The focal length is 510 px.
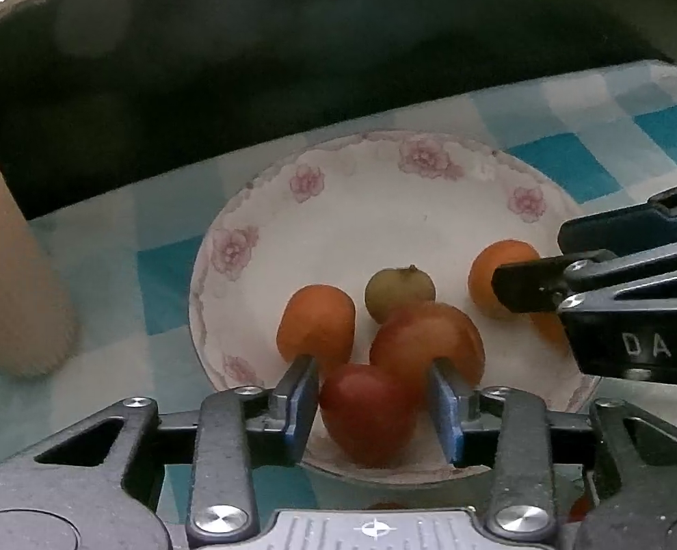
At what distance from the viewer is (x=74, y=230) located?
0.27 metres

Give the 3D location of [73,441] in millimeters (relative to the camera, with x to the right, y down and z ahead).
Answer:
(-49, 31, 82)

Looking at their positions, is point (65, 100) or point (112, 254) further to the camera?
point (112, 254)

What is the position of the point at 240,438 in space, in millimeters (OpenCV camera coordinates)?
(-18, 29, 88)

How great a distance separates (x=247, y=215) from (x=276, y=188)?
0.069ft

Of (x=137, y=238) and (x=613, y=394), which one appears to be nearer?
(x=613, y=394)

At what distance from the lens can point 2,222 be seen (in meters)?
0.16

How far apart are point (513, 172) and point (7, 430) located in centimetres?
27.0

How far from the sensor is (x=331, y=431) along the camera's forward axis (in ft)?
0.52

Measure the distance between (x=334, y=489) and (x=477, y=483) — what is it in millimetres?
53

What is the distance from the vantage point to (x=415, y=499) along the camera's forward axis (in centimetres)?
17.4

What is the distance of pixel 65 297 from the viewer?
0.710 ft

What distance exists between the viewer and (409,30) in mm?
258

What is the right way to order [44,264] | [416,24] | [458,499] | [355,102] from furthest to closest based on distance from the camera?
[355,102] > [416,24] > [44,264] > [458,499]

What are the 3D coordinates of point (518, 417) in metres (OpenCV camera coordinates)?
(0.034, 0.028, 0.092)

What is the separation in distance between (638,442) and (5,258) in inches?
8.14

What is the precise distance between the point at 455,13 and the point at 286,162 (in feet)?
0.42

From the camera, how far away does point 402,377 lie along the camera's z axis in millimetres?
163

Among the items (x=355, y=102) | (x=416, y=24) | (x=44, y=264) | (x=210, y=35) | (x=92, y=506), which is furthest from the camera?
(x=355, y=102)

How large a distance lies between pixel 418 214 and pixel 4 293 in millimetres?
191

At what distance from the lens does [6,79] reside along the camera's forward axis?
202mm

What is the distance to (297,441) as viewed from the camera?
0.10 m

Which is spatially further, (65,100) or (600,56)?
(600,56)
